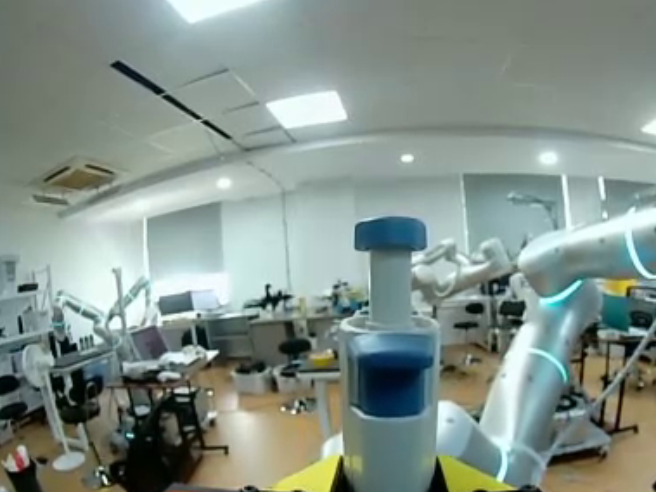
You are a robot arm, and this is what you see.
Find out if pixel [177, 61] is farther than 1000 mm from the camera yes
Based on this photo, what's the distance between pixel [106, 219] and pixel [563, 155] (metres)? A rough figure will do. 6.69 m
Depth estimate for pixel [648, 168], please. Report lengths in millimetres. 3752 mm
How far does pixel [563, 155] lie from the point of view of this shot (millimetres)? 3849 mm
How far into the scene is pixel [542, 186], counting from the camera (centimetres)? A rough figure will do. 483 cm
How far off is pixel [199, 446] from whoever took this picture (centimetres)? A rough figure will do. 234 cm
